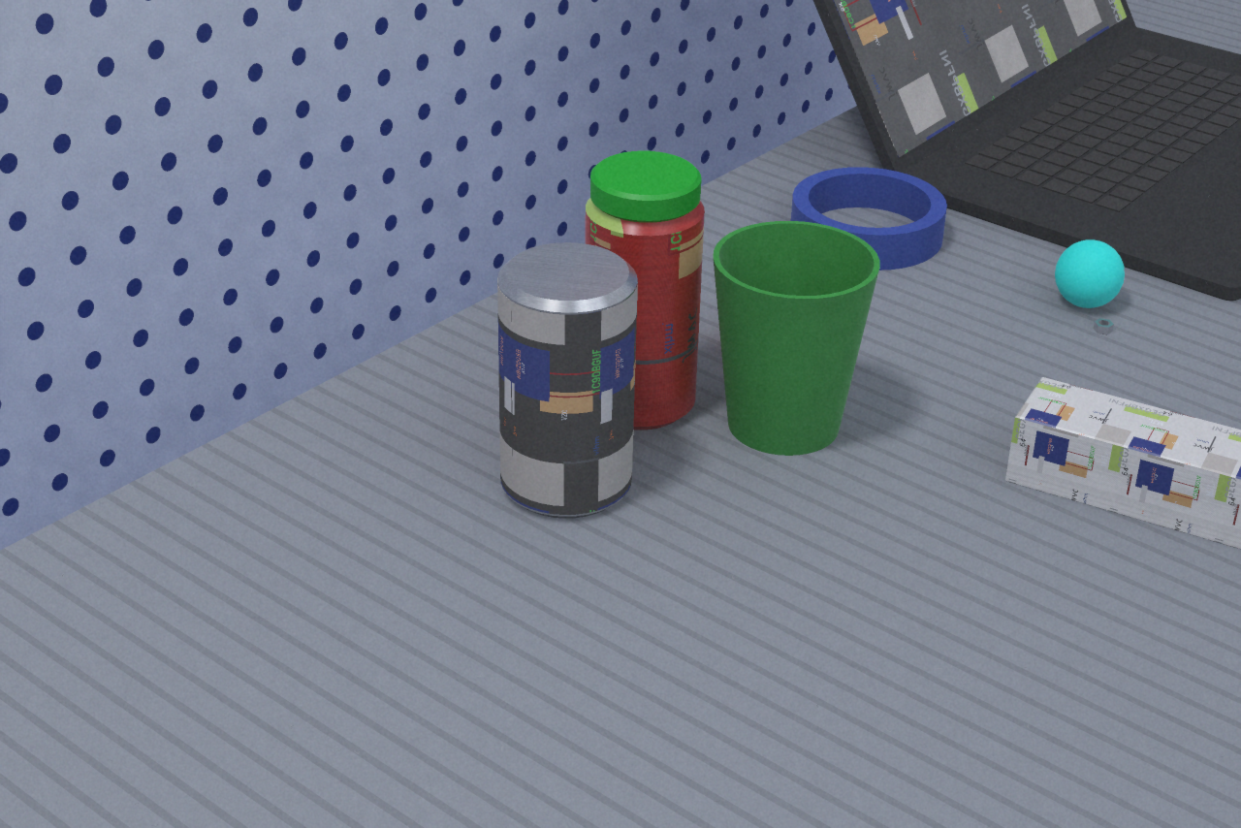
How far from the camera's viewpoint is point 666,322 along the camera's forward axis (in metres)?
0.985

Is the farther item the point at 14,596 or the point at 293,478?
the point at 293,478

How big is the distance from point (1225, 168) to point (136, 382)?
72.2 cm

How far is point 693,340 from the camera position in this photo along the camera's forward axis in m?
1.008

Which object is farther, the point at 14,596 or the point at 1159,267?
the point at 1159,267

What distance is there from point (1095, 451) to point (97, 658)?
483mm

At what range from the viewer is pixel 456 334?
1.106 metres

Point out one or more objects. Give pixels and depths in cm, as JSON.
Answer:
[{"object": "nut", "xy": [1103, 326], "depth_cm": 111.8}]

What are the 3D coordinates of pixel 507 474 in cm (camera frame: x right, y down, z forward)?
(-5.6, 3.0, 95.6)

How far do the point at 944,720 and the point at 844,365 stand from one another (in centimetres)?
21.7

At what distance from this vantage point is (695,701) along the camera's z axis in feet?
2.762

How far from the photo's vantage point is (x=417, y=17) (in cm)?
129.7

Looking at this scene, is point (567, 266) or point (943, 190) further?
point (943, 190)

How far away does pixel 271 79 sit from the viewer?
121.6cm

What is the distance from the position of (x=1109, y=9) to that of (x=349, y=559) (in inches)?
33.09

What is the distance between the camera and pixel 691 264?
97.8 centimetres

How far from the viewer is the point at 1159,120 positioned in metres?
1.349

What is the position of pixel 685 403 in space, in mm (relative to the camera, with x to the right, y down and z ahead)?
(34, -5, 1023)
